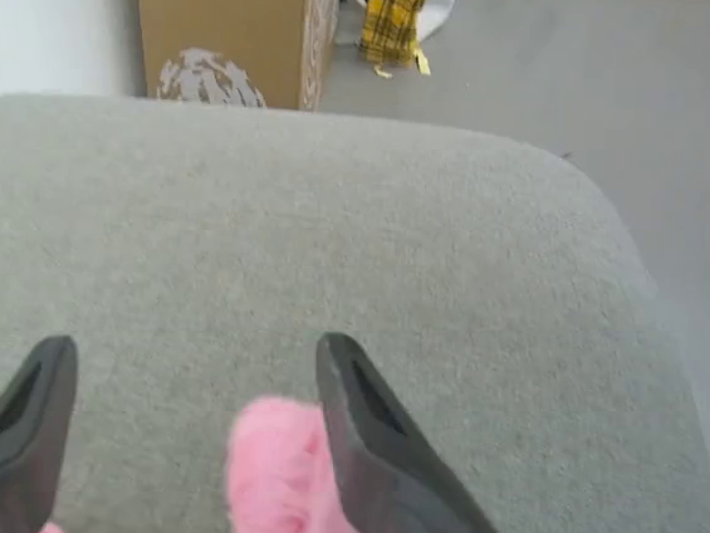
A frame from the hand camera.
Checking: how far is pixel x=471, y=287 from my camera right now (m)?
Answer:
Maybe 0.315 meters.
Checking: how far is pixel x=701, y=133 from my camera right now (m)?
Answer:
Maybe 1.371 meters.
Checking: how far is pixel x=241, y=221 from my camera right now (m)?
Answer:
Maybe 0.338 meters.
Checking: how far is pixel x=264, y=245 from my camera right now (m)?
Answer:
Maybe 0.322 meters.
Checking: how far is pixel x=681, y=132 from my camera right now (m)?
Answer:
Maybe 1.380 meters.
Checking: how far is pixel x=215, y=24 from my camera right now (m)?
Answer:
Maybe 0.928 meters.
